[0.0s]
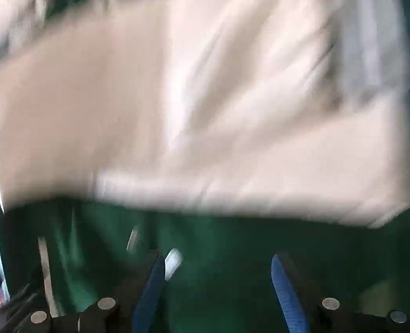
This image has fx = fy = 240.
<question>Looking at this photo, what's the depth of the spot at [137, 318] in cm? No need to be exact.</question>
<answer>7</answer>
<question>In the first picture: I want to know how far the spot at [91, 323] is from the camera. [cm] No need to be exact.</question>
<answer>6</answer>
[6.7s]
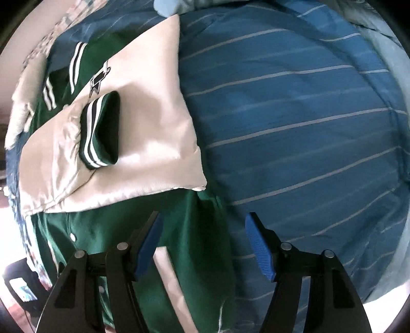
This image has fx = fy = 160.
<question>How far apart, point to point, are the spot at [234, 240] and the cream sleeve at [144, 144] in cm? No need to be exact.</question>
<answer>15</answer>
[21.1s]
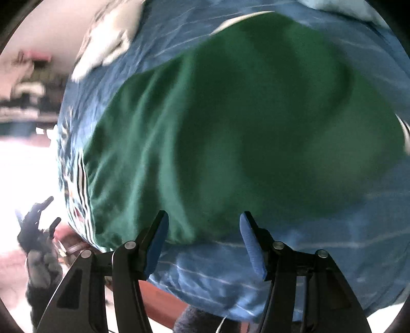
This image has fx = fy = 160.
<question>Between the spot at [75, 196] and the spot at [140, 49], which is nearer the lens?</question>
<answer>spot at [140, 49]</answer>
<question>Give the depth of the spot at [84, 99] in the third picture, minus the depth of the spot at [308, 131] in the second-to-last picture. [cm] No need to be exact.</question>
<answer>27</answer>
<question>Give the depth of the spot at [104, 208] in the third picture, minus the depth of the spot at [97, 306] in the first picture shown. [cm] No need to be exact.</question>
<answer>24</answer>
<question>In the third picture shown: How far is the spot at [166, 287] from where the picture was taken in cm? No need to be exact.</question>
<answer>28</answer>
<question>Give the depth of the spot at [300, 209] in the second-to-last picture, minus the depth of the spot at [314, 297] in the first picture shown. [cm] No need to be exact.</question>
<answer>8</answer>
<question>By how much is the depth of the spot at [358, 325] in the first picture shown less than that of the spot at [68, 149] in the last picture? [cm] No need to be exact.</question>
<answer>42</answer>
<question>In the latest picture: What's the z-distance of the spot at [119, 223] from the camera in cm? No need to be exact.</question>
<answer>30</answer>
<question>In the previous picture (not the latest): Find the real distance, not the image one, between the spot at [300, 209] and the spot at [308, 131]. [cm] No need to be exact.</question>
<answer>9</answer>
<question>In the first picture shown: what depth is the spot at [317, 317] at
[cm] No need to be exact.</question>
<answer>6</answer>
